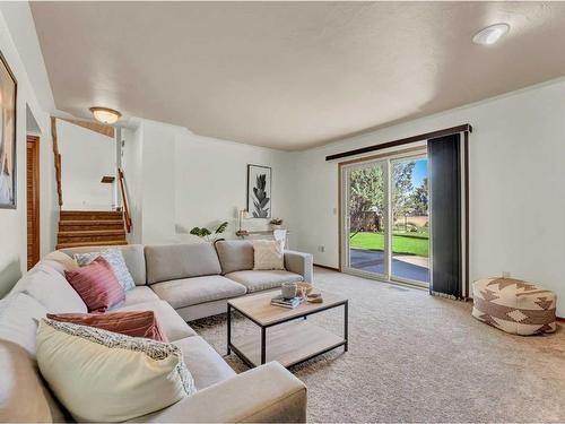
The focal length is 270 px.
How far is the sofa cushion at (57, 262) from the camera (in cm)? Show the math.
Endpoints: (42, 256), (77, 267)
True size ≈ 29.0 cm
Size in pixels = √((77 − 42)² + (267 − 256)²) = 37 px
Depth = focal length × true size / size in pixels = 270 × 29.0 / 37 = 211.6 cm
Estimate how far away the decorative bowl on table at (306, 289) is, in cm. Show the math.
Endpoints: (297, 289), (313, 289)
True size ≈ 14.2 cm
Size in pixels = 313 − 297 = 16 px
Depth = focal length × true size / size in pixels = 270 × 14.2 / 16 = 239.6 cm
